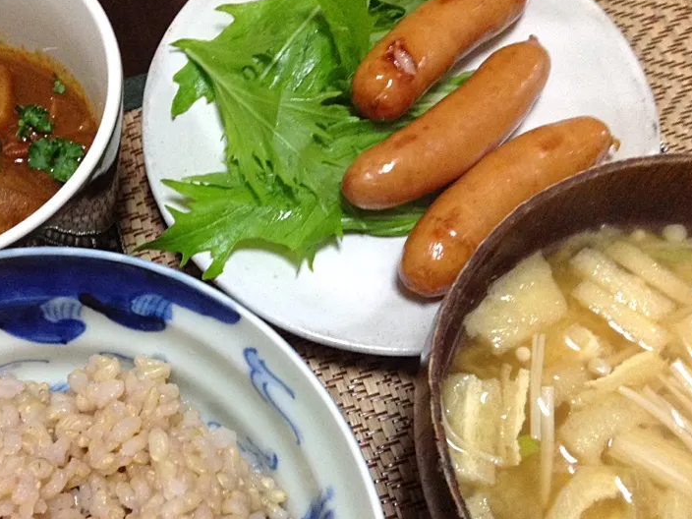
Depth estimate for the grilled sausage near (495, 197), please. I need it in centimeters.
Relative to the camera, the grilled sausage near (495, 197) sits at a depth of 35.8 centimetres.

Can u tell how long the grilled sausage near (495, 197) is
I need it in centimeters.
At its longest, the grilled sausage near (495, 197) measures roughly 8.2 centimetres.

